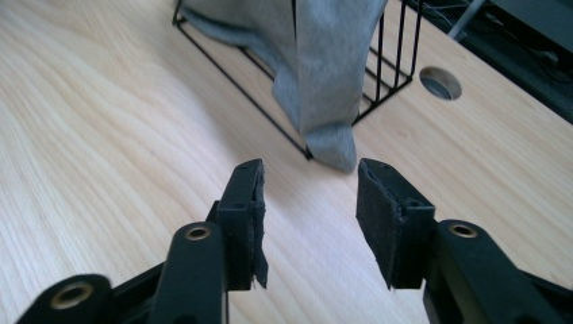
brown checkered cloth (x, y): Not in this picture.
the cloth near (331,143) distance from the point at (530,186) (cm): 20.2
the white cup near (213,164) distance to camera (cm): White cup not found.
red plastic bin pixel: Not in view.
